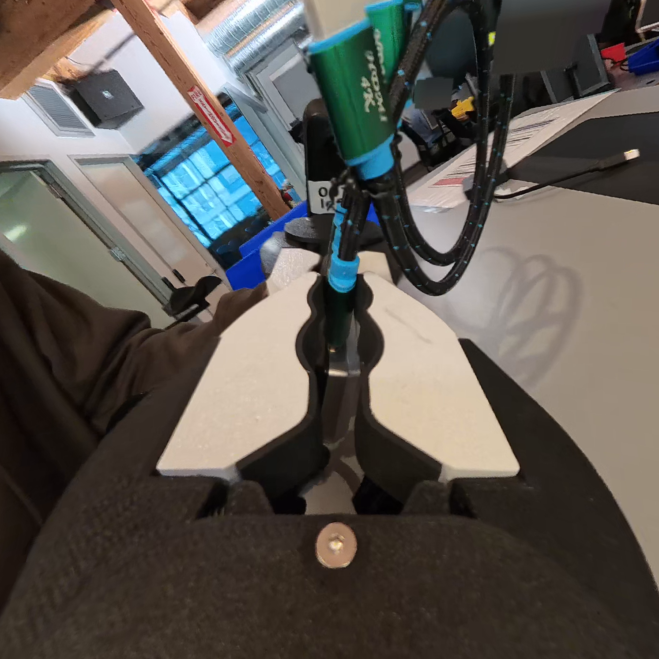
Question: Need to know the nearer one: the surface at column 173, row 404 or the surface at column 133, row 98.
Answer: The surface at column 173, row 404.

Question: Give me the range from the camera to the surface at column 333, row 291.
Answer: 124 mm.

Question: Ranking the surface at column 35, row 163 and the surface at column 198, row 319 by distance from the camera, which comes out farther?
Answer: The surface at column 35, row 163.

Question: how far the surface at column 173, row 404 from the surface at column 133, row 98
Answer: 4801 mm.

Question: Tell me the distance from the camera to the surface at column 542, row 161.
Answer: 413 mm.

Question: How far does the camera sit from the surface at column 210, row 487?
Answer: 65 mm.

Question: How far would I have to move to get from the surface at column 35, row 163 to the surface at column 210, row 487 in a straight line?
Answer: 3605 mm.

